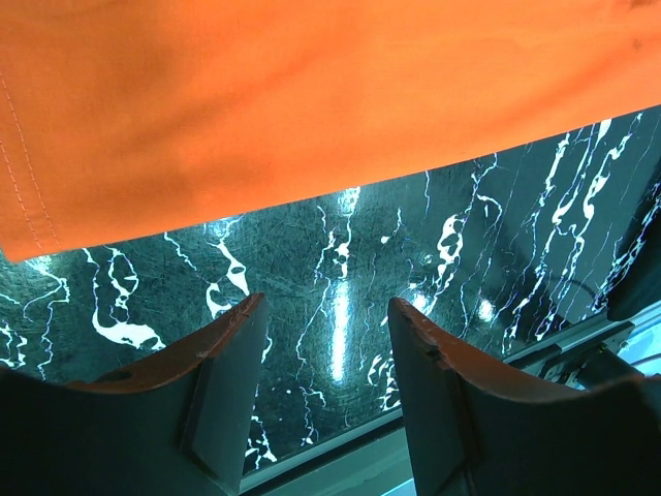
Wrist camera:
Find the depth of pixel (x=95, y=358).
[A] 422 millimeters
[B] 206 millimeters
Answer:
[B] 206 millimeters
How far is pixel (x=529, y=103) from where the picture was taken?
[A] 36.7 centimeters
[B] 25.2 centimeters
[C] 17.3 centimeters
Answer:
[B] 25.2 centimeters
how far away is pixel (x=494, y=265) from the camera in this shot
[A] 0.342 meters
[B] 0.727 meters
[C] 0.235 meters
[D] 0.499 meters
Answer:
[A] 0.342 meters
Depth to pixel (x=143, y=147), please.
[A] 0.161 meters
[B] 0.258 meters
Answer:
[A] 0.161 meters
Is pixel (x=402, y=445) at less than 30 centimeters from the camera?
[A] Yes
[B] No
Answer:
[B] No
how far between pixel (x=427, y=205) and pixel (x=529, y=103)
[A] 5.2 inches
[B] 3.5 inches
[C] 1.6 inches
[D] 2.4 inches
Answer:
[B] 3.5 inches
